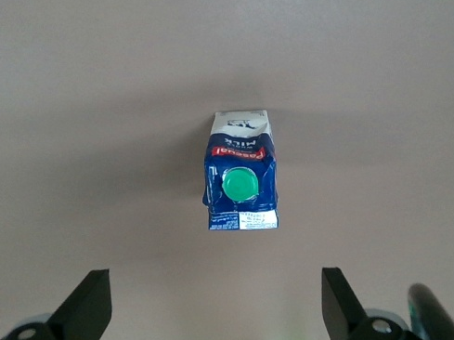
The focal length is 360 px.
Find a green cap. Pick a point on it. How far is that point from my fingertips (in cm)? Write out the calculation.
Where the fingertips would meet: at (216, 274), depth: about 16.4 cm
Green cap: at (240, 181), depth: about 33.7 cm
Forward = object depth - fingertip depth = 33.7 - 16.4 = 17.3 cm
Right of the fingertips: about 1.2 cm
Down from the fingertips: about -2.4 cm
Distance = sqrt(forward^2 + right^2 + down^2) = sqrt(17.3^2 + 1.2^2 + (-2.4)^2) = 17.5 cm
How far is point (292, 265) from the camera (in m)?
0.60
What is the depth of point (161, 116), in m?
0.53
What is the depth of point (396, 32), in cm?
49.4
